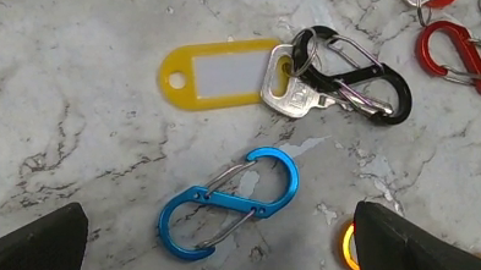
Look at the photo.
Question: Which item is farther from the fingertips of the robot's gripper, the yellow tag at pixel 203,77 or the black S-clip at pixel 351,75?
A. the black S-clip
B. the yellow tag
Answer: A. the black S-clip

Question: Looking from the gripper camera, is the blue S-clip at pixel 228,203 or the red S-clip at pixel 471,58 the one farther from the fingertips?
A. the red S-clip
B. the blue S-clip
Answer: A. the red S-clip

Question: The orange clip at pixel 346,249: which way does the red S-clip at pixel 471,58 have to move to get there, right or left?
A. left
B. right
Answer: A. left

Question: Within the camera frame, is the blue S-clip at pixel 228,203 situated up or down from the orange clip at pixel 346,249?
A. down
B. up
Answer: B. up

